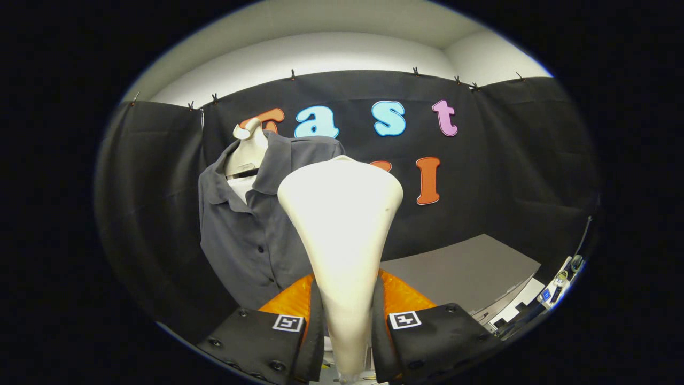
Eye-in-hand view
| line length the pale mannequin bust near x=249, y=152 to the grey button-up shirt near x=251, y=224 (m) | 0.19 |
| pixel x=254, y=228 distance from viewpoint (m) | 0.31 |
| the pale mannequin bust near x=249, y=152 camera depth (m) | 0.34 |
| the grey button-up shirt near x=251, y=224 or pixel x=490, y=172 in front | grey button-up shirt near x=251, y=224 |
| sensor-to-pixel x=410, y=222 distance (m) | 1.09 |
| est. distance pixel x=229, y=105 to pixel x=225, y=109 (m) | 0.05 |
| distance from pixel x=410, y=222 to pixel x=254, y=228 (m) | 1.00 |
